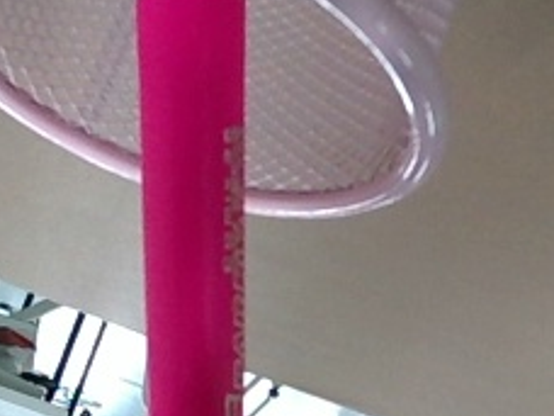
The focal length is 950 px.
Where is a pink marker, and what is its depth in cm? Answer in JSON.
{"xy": [190, 13], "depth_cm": 10.9}
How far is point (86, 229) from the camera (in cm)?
54.6
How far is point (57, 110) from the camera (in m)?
0.173
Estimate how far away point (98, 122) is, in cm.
17.8
